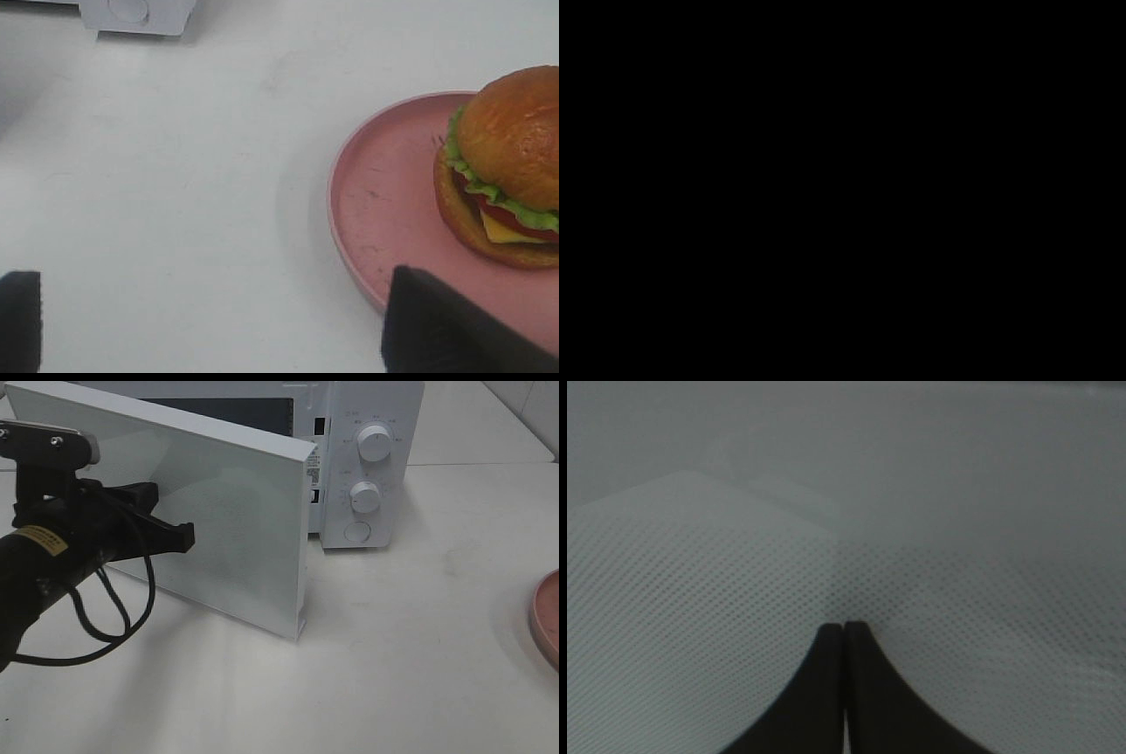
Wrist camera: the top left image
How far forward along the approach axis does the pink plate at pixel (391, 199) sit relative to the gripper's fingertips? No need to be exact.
Measured along the approach axis, the fingertips are short of the pink plate at pixel (391, 199) by 27 centimeters.

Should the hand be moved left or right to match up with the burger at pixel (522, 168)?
For alignment with the burger at pixel (522, 168), the direction of travel is right.

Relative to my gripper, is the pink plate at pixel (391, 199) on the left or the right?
The pink plate at pixel (391, 199) is positioned to the gripper's right.

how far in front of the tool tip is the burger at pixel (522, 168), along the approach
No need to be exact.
The gripper's remaining advance to be level with the burger at pixel (522, 168) is 19 centimeters.

